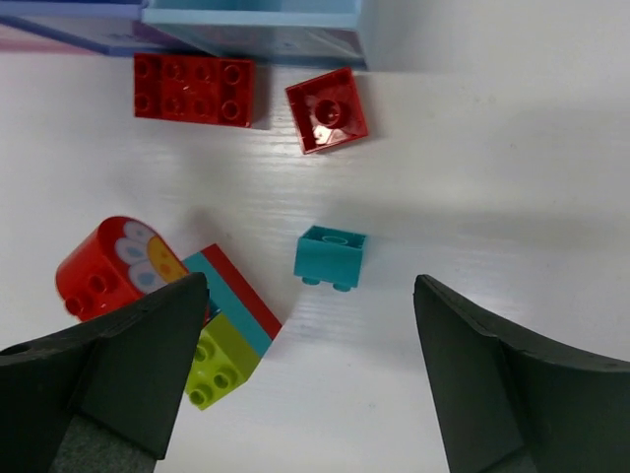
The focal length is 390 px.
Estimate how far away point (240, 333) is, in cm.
19.2
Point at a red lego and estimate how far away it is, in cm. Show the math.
Location: (193, 89)
Opposite edges: (190, 121), (195, 57)
Size in pixels = sqrt((195 - 190)^2 + (121 - 57)^2) = 64 px
Actual size: about 3.0 cm
Depth = focal length * actual size / size in pixels = 390 * 3.0 / 64 = 18.3 cm
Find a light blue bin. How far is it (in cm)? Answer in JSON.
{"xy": [318, 33], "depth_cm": 13.1}
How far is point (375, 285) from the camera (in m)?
0.212
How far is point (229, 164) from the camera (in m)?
0.213
